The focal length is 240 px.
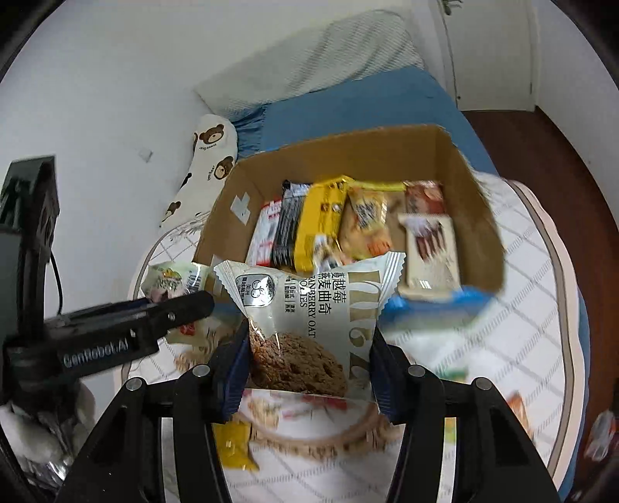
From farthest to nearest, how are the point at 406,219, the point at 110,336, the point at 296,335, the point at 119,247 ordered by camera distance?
the point at 119,247, the point at 406,219, the point at 296,335, the point at 110,336

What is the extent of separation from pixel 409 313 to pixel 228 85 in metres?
1.802

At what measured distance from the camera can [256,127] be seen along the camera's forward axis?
1.326m

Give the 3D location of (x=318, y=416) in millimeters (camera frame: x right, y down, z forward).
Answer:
(14, 195, 255)

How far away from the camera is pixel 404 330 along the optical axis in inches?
9.83

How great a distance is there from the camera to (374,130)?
29.2cm

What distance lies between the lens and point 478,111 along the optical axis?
1.285 metres

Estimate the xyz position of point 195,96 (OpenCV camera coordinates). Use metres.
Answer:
(-0.831, -1.219, 1.312)

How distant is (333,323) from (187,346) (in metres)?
0.340

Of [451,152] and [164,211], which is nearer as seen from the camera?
[451,152]

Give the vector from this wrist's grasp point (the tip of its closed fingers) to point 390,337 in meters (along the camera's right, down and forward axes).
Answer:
(0.099, 0.055, 0.136)

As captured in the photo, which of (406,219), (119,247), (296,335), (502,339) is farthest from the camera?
(119,247)

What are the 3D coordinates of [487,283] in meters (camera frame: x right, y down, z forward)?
(0.173, 0.021, 0.181)

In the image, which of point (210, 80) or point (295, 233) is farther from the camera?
point (210, 80)

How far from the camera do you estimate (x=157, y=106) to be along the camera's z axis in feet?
3.354

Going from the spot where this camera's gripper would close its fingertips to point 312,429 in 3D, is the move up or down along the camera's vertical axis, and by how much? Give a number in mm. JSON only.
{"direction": "down", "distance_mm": 177}

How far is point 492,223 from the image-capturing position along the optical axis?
177 millimetres

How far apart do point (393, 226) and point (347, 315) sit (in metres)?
0.239

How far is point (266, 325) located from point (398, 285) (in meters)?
0.197

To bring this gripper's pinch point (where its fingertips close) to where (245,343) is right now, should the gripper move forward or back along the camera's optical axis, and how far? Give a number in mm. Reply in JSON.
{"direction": "back", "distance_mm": 26}

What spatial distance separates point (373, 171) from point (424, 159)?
0.087 metres

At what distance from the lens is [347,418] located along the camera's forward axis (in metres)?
0.243

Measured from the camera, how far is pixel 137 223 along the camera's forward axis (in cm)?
96.8

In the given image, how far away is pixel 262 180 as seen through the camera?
0.399 m

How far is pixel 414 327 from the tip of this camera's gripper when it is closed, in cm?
16.6

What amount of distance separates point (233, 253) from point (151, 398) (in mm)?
304

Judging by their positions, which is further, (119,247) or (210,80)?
(210,80)
